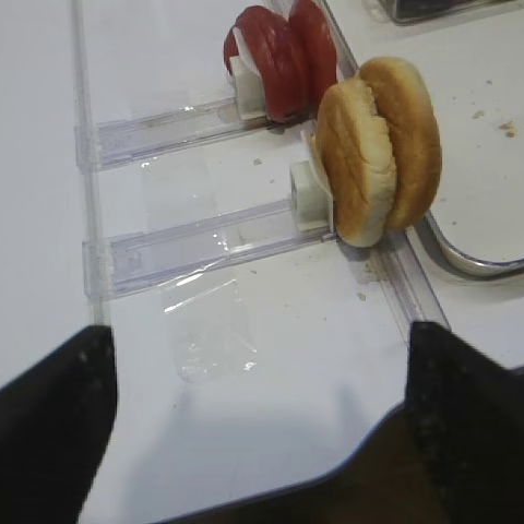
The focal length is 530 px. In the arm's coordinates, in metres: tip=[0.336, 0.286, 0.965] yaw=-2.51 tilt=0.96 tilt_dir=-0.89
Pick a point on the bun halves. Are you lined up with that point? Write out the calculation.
Bun halves: pixel (378, 149)
Going straight down, the gripper lands at: (281, 482)
Offset right in the image: about 0.052 m
Offset up in the image: about 0.128 m
Image right, in the arm's axes = (cos(yaw), sin(yaw)) = (cos(-2.51), sin(-2.51)) = (-0.807, -0.590)
Image up, in the arm's axes = (-sin(yaw), cos(yaw)) = (0.590, -0.807)
Move = offset right * image right + offset up * image up = 0.052 * (-0.807, -0.590) + 0.128 * (0.590, -0.807) = (0.034, -0.134) m
Target = tip + move = (0.336, 0.286) + (0.034, -0.134) = (0.370, 0.152) m
Distance to move = sqrt(0.034^2 + (-0.134)^2) = 0.138 m
Lined up (within 0.02 m)? 0.138 >= 0.02, so no
